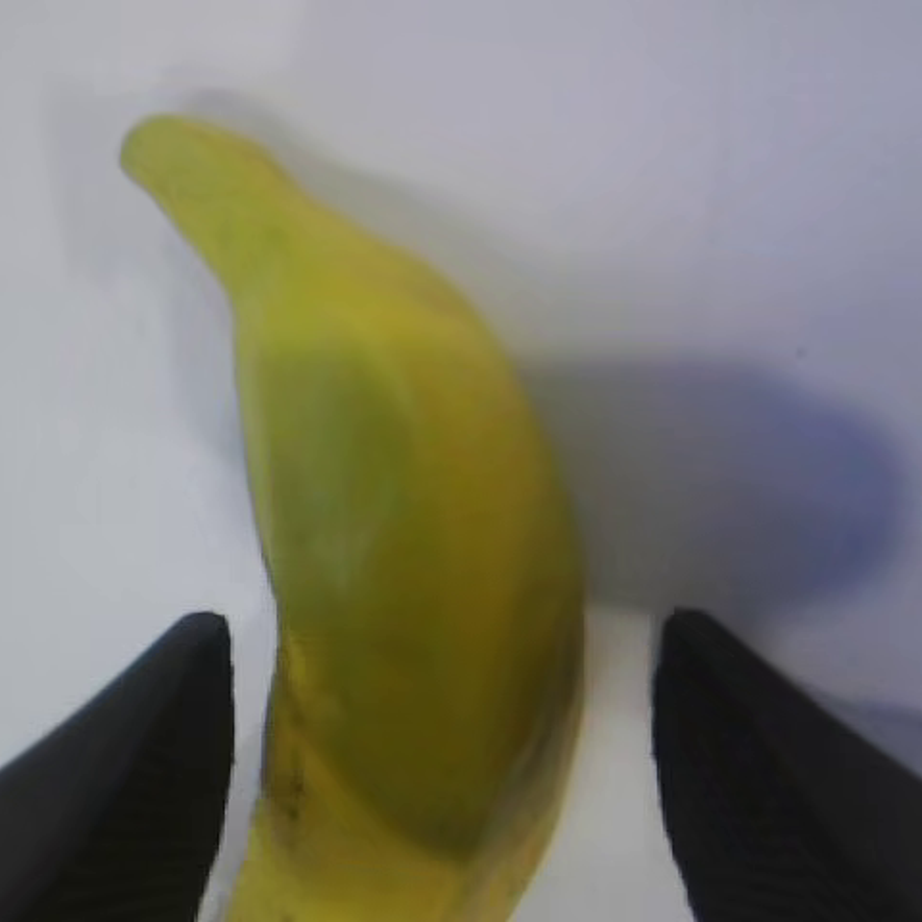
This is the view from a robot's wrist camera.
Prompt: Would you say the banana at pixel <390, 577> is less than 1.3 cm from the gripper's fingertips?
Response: No.

